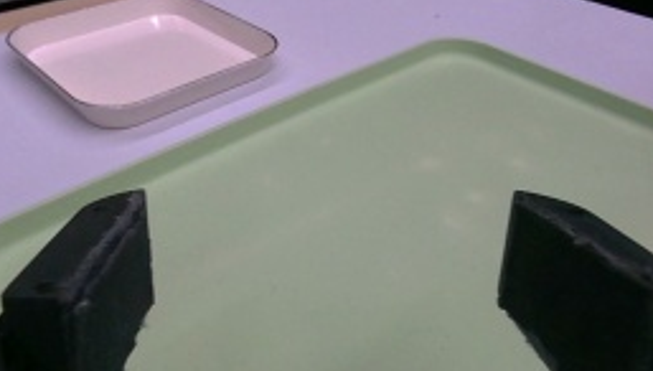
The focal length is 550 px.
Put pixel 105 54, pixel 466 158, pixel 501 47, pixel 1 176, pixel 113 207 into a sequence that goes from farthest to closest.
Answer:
pixel 501 47 → pixel 105 54 → pixel 466 158 → pixel 1 176 → pixel 113 207

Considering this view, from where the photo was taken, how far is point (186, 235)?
25.4 centimetres

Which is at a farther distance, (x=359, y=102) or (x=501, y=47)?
(x=501, y=47)

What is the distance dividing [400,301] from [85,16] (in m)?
0.33

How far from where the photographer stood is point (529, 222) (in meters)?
0.10

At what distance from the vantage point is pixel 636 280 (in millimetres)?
75

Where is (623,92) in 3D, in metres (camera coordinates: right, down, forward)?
(0.209, -0.065, 0.409)

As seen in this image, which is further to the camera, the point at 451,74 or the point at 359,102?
the point at 451,74

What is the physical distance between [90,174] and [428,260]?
181mm

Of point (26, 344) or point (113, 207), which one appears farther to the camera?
point (113, 207)

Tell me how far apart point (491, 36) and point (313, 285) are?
321 mm

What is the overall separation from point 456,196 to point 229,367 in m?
0.15

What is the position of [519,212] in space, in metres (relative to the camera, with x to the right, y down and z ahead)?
(0.034, 0.005, 0.100)

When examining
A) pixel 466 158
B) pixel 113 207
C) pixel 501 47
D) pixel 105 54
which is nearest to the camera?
pixel 113 207

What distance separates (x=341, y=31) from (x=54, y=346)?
16.59 inches

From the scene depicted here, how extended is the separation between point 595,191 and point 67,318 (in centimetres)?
29.8

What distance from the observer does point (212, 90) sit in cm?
35.8

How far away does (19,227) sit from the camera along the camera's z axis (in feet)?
0.78

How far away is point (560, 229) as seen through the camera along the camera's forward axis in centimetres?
9.0

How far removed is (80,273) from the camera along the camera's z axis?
70 millimetres

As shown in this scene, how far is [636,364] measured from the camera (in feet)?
0.24

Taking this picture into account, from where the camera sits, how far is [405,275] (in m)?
0.25

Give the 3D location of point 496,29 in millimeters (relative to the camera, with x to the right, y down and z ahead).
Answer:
(144, -133, 485)
